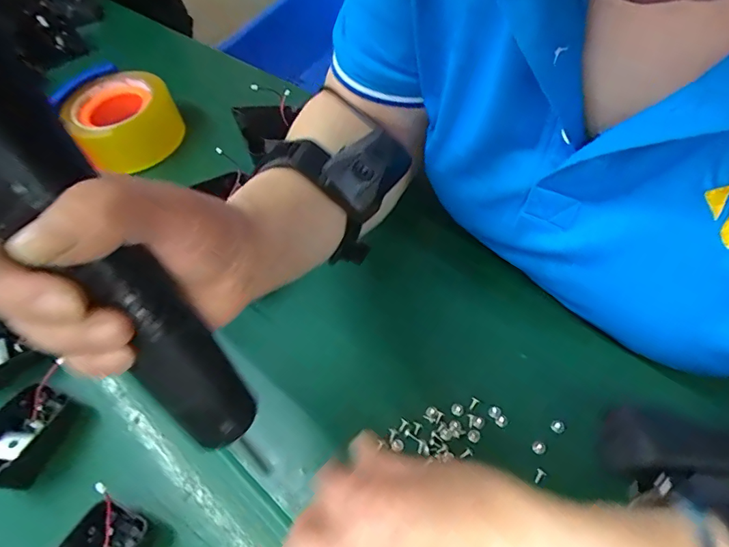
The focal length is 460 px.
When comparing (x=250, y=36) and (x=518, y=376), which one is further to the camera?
(x=250, y=36)

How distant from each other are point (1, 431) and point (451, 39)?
0.377 m

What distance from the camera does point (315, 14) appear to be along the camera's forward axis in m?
1.033

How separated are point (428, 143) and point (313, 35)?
34.81 inches

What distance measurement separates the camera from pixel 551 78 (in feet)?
0.636

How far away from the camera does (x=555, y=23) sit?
180 millimetres

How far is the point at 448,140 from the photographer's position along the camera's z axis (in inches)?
10.62

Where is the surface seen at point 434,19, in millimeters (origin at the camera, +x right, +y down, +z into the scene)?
(35, -129, 232)

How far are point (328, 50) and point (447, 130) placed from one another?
0.926 m

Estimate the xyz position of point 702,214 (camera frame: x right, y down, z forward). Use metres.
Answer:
(0.146, -0.026, 0.197)

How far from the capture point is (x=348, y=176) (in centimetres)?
23.3

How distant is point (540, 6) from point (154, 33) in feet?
2.860

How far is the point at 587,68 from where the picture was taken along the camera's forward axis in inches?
7.85

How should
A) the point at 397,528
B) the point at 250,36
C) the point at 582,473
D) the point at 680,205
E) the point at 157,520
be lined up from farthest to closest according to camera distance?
the point at 250,36, the point at 157,520, the point at 582,473, the point at 680,205, the point at 397,528

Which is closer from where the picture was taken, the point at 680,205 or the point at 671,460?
the point at 671,460

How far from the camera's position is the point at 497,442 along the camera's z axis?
0.278 meters

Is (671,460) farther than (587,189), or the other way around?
(587,189)

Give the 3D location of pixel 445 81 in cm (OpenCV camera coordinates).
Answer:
(4.5, -10.7, 25.3)

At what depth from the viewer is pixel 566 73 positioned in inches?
7.67

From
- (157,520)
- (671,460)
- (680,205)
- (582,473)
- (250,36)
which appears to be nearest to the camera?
(671,460)

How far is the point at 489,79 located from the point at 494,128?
0.025 m

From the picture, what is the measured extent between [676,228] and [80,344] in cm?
24.8

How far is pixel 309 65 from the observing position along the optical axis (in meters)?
1.040
